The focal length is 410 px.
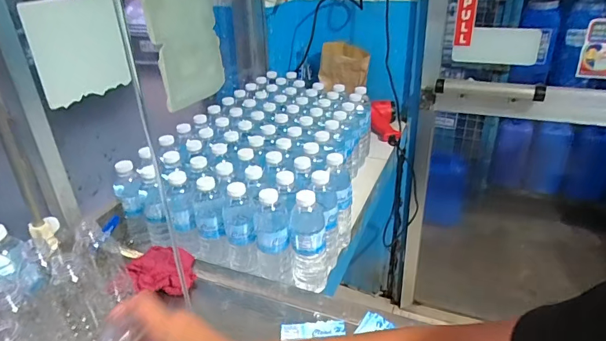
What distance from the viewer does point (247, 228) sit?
72.2 cm

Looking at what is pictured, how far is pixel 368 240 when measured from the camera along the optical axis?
1.732 metres

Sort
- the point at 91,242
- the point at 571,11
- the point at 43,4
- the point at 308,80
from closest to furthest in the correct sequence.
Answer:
1. the point at 91,242
2. the point at 43,4
3. the point at 308,80
4. the point at 571,11

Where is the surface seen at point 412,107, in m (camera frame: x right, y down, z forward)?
(0.366, -0.209, 1.378)

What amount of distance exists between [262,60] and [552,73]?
1454 millimetres

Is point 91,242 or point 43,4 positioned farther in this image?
point 43,4

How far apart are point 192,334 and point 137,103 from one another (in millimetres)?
593

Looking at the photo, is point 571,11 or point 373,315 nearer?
point 373,315

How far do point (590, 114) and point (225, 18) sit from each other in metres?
1.114

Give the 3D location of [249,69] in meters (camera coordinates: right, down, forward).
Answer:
(-0.171, -0.324, 1.333)

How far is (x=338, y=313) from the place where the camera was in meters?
0.673

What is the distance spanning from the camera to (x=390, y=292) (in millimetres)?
1802

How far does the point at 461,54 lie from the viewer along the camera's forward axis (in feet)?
4.014

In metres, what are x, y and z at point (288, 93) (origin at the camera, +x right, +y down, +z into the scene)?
(-0.041, -0.217, 1.161)

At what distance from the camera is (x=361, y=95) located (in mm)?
1115

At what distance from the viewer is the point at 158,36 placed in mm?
906

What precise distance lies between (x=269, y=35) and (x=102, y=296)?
0.951 meters

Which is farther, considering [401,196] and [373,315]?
[401,196]

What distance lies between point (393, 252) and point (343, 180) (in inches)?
38.26

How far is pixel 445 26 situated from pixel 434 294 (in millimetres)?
1244

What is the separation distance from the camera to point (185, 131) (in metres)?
0.945

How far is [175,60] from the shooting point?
0.969 meters

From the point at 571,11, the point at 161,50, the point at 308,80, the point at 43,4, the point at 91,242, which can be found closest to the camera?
the point at 91,242
